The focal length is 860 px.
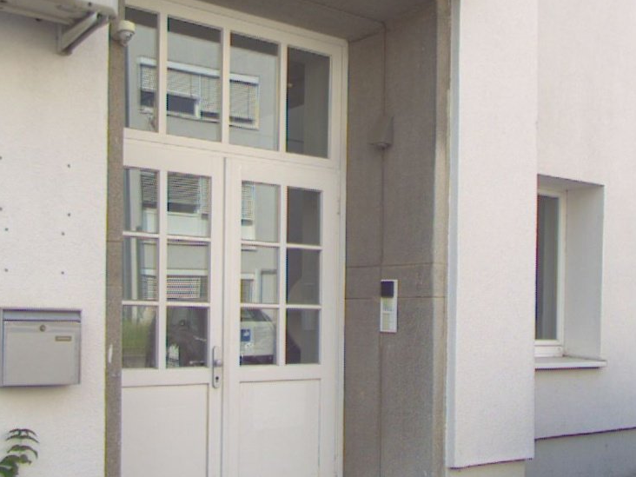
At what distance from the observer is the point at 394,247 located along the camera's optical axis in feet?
18.4

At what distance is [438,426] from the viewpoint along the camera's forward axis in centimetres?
537

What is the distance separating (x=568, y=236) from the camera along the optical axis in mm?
7641

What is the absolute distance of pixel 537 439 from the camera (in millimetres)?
6883

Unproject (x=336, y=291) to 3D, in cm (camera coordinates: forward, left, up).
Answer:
(595, -13, -36)

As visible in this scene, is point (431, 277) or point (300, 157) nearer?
point (431, 277)

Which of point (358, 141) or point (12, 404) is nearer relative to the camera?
point (12, 404)

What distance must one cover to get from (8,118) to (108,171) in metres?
0.51

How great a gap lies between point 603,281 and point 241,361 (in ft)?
11.8

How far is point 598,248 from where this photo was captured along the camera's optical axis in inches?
293

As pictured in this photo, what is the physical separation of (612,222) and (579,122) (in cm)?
91

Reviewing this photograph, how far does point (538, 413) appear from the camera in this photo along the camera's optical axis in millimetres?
6860

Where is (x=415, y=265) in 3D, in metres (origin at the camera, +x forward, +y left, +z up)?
(5.44, -0.62, -0.17)

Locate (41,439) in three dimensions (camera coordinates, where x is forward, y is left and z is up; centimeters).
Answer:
(367, 123, -85)

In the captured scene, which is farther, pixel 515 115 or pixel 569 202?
pixel 569 202

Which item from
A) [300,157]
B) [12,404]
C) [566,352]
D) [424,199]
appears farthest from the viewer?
[566,352]

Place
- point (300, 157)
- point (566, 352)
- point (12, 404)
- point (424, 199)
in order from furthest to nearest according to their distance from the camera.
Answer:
point (566, 352) → point (300, 157) → point (424, 199) → point (12, 404)

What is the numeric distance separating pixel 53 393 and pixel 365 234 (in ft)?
8.75

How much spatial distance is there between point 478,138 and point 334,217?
109 cm

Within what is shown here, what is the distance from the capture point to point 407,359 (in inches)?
215

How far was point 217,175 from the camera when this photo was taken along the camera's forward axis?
5.35 m

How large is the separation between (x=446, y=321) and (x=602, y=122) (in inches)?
118

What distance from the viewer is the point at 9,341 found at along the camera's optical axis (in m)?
3.55
